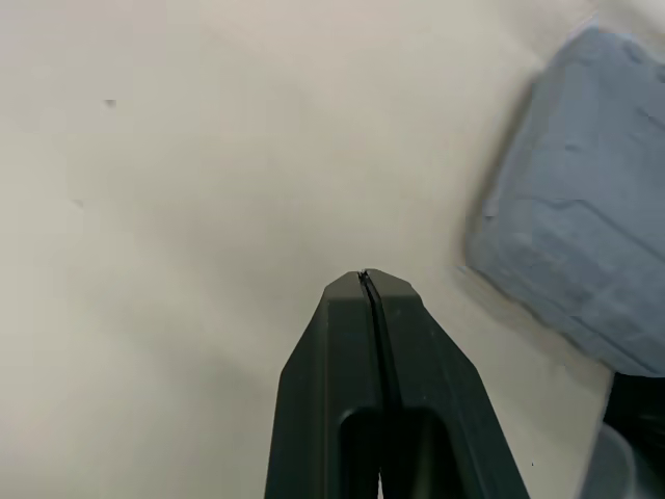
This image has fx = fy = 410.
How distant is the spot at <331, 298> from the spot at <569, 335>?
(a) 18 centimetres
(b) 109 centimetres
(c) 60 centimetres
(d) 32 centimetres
(a) 18 centimetres
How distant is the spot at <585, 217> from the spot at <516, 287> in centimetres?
5 centimetres.
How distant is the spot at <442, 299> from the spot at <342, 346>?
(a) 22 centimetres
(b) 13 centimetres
(b) 13 centimetres
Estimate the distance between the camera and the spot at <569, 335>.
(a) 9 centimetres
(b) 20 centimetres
(b) 20 centimetres
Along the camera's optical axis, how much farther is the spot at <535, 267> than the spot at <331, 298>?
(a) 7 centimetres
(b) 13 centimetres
(b) 13 centimetres
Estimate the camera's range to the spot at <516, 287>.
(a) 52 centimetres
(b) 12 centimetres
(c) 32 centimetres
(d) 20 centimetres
(d) 20 centimetres
